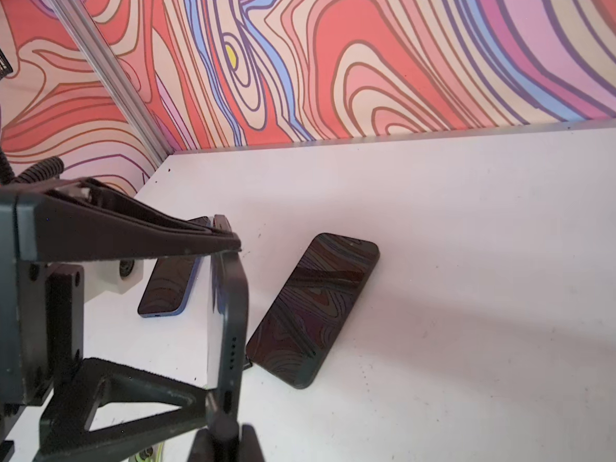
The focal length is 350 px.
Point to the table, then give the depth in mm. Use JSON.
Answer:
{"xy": [505, 258], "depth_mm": 324}

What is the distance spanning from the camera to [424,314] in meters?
0.31

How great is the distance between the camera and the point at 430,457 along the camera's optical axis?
241mm

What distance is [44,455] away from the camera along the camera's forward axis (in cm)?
11.2

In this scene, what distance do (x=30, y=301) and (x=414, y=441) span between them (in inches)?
9.57

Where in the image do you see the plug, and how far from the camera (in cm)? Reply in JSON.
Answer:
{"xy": [226, 448], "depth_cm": 8.0}

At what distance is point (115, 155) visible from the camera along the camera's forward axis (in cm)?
64.4

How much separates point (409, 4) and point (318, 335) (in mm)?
334

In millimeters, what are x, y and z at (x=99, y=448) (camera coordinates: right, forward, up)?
(-83, 123, -82)

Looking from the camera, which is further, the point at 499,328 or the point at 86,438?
the point at 499,328

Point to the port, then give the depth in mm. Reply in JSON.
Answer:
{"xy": [226, 399], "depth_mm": 112}

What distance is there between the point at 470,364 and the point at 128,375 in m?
0.23

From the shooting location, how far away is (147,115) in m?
0.68

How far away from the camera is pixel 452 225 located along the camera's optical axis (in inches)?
14.27

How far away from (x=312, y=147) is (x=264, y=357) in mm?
310

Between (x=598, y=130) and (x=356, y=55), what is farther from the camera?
(x=356, y=55)

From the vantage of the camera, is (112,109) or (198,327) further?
(112,109)

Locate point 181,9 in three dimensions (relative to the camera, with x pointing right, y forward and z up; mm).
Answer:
(-189, 504, 307)

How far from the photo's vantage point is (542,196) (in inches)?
14.01

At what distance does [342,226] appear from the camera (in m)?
0.40
